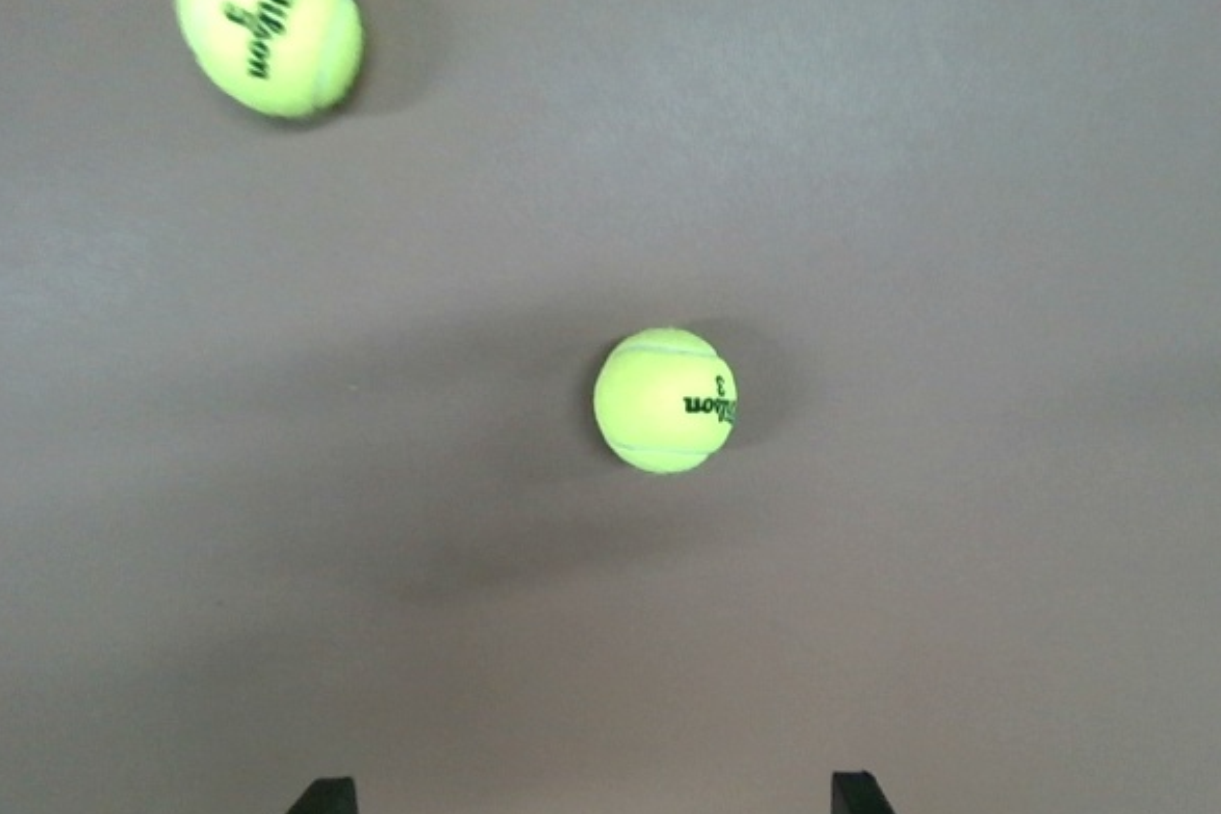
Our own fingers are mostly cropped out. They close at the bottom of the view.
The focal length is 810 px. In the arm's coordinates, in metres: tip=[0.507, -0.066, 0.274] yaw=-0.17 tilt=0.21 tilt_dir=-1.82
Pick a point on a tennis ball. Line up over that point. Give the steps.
Tennis ball: pixel (665, 395)
Where the gripper would land: (628, 466)
Error right in the picture ≈ 0.018 m
Error up in the picture ≈ 0.037 m
Picture right, in the arm's axes = (cos(yaw), sin(yaw)) = (cos(-0.17), sin(-0.17)) = (0.986, -0.169)
Picture up, in the arm's axes = (-sin(yaw), cos(yaw)) = (0.169, 0.986)
Move = error right * picture right + error up * picture up = 0.018 * (0.986, -0.169) + 0.037 * (0.169, 0.986) = (0.024, 0.033) m
Goal = tip + move = (0.507, -0.066) + (0.024, 0.033) = (0.531, -0.033) m
Length of the move = sqrt(0.024^2 + 0.033^2) = 0.041 m
Lined up before moving (within 0.02 m)? 0.041 >= 0.02, so no
